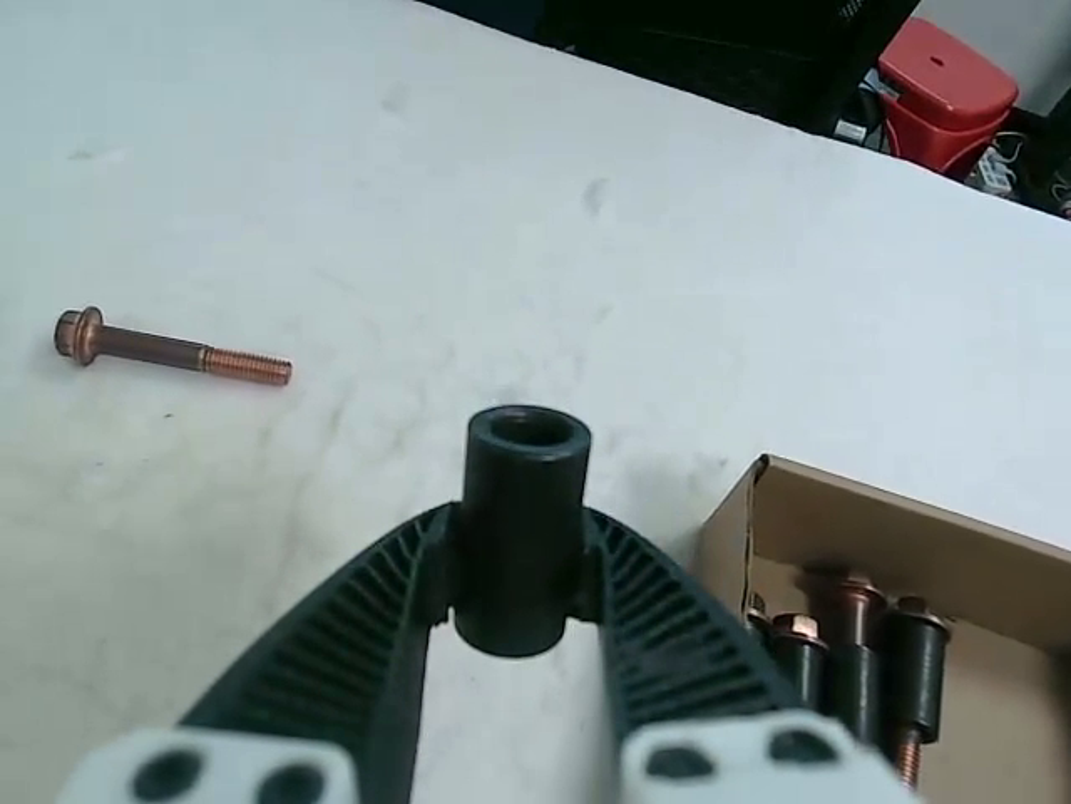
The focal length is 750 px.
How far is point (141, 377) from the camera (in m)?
0.264
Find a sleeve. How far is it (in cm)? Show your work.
Position in the image: (524, 528)
Edges: (511, 658), (533, 406)
Span in the image = √((533 − 511)² + (658 − 406)²) = 253 px
Actual span ≈ 4.4 cm
Distance = focal length × actual span / span in the image = 750 × 4.4 / 253 = 13.0 cm
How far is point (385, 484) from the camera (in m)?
0.259
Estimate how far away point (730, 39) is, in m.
0.660
